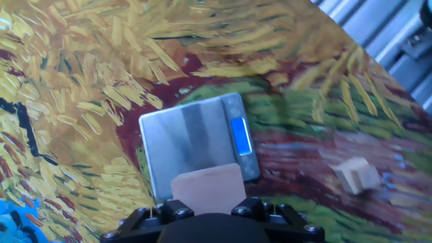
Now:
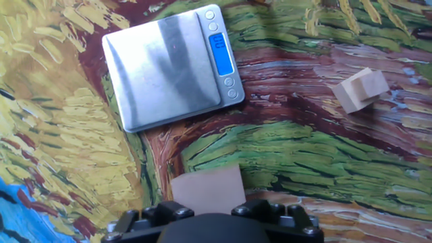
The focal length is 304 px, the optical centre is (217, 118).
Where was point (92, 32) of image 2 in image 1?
[129, 108]
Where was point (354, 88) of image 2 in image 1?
[352, 177]
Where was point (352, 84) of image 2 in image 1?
[351, 174]
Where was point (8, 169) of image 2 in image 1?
[50, 228]
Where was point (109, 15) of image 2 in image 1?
[145, 95]
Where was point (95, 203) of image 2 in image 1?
out of view
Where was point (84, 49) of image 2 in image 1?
[121, 123]
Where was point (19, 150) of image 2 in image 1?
[60, 211]
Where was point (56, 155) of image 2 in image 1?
[93, 216]
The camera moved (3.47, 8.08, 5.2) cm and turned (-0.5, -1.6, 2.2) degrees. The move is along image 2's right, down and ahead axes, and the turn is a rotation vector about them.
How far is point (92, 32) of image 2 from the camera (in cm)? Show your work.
Match in image 1: (129, 108)
Lens distortion: small
With the camera's turn undone = (129, 108) rotated by (0.5, 1.6, -2.2) degrees = (138, 109)
Parallax in y = 109 - 32 = 77 px
Pixels from centre = 109 - 118 = -9 px
Depth = (focal length * move down - pixels from centre * move ahead) / parallax = (304 * 8.08 - (-9) * 5.2) / 77 = (2456.32 - (-46.8)) / 77 = 2503.12 / 77 = 32.5 cm
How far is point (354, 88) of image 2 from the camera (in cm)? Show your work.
Match in image 1: (352, 177)
Lens distortion: small
With the camera's turn undone = (352, 177) rotated by (0.5, 1.6, -2.2) degrees = (364, 170)
Parallax in y = 170 - 88 = 82 px
Pixels from centre = 170 - 118 = 52 px
Depth = (focal length * move down - pixels from centre * move ahead) / parallax = (304 * 8.08 - 52 * 5.2) / 82 = (2456.32 - 270.4) / 82 = 2185.92 / 82 = 26.7 cm
